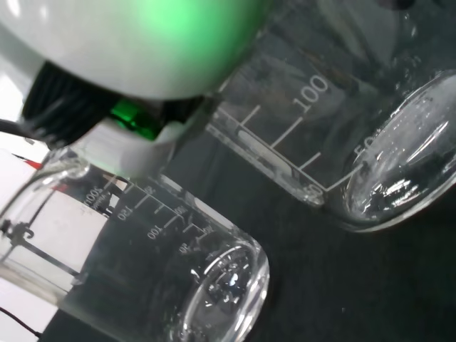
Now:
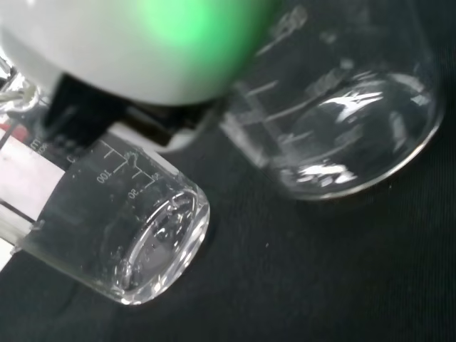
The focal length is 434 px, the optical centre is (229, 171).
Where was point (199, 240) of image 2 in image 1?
[261, 300]
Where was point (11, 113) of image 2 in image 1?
[66, 180]
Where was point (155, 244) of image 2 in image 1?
[212, 302]
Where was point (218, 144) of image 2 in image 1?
[268, 189]
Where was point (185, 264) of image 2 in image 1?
[248, 328]
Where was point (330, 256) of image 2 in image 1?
[427, 324]
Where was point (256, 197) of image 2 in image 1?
[322, 249]
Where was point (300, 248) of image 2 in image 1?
[385, 313]
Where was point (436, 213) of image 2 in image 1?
out of view
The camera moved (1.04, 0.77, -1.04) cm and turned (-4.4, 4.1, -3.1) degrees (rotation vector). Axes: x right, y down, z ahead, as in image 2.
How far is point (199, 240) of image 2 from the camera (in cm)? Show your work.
Match in image 1: (261, 300)
Lens distortion: small
With the camera's turn undone = (261, 300) rotated by (4.4, -4.1, 3.1) degrees = (224, 265)
Disparity in x = 224 − 199 = 25 px
Pixels from centre = 224 − 229 = -5 px
Depth = (focal length × move right − pixels from centre × move ahead) / disparity = (434 × 1.04 − (-5) × (-1.04)) / 25 = (451.36 − 5.2) / 25 = 446.16 / 25 = 17.8 cm
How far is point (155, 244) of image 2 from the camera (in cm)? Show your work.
Match in image 1: (212, 302)
Lens distortion: small
With the camera's turn undone = (212, 302) rotated by (4.4, -4.1, 3.1) degrees = (175, 265)
Disparity in y = 265 − 244 = 21 px
Pixels from centre = 265 − 171 = 94 px
Depth = (focal length × move down − pixels from centre × move ahead) / disparity = (434 × 0.77 − 94 × (-1.04)) / 21 = (334.18 − (-97.76)) / 21 = 431.94 / 21 = 20.6 cm
